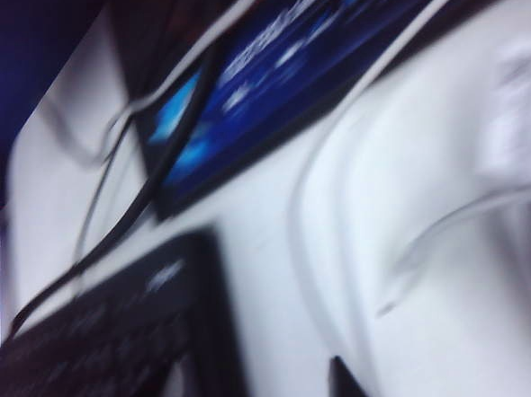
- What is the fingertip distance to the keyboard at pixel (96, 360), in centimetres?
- around 22.4 cm
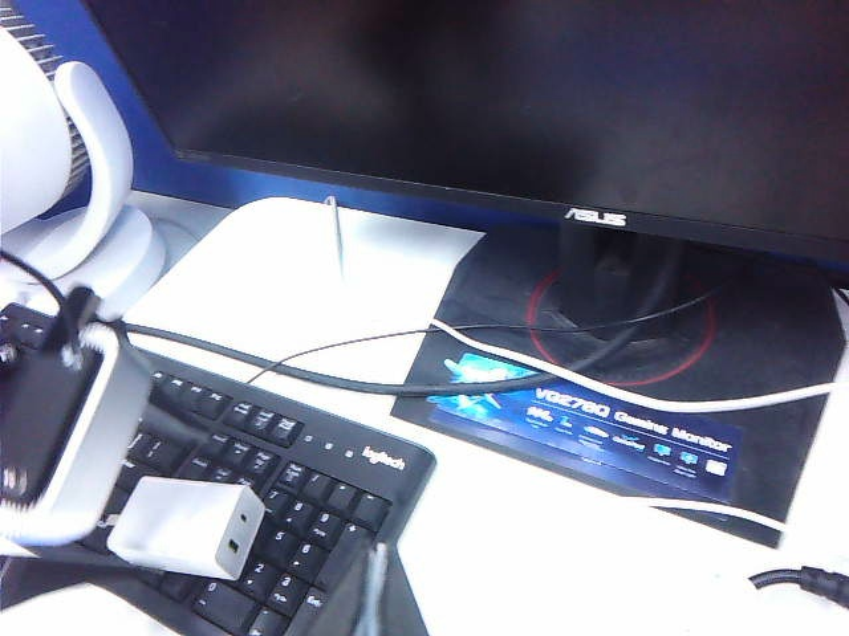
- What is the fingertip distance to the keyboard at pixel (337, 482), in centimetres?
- around 28.3 cm
